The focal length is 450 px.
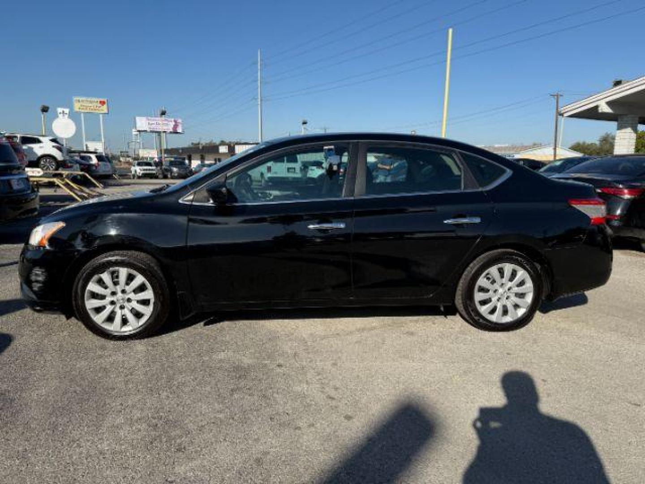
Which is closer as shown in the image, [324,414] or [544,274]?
[324,414]

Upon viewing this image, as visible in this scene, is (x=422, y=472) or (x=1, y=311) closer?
(x=422, y=472)

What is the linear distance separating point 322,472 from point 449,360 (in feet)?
4.88

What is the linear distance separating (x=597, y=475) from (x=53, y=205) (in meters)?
13.9

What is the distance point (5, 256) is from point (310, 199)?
5.35m

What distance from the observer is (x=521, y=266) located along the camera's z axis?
3.79m

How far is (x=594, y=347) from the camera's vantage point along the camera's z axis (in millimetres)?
3549

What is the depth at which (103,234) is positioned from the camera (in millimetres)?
3420

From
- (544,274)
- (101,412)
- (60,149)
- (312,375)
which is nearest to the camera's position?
(101,412)

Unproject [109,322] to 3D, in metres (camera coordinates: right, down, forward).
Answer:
(-1.68, 0.64, 3.56)

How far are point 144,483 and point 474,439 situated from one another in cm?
165

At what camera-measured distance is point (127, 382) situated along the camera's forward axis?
2.94 meters

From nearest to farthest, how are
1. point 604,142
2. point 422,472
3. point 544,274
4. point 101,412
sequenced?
1. point 422,472
2. point 101,412
3. point 544,274
4. point 604,142

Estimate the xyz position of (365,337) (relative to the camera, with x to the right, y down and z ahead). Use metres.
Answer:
(0.35, 0.77, 3.67)

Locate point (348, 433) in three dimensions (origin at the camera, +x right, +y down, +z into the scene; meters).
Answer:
(0.14, 1.03, 2.45)

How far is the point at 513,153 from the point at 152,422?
77664 mm

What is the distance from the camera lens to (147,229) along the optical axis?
3430mm

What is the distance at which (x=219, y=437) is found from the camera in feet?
7.89

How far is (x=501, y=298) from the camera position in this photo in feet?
12.5

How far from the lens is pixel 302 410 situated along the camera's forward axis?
2.66m

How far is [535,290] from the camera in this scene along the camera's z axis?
3.82 m

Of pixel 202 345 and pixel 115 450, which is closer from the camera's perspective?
pixel 115 450

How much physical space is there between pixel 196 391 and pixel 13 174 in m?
6.25
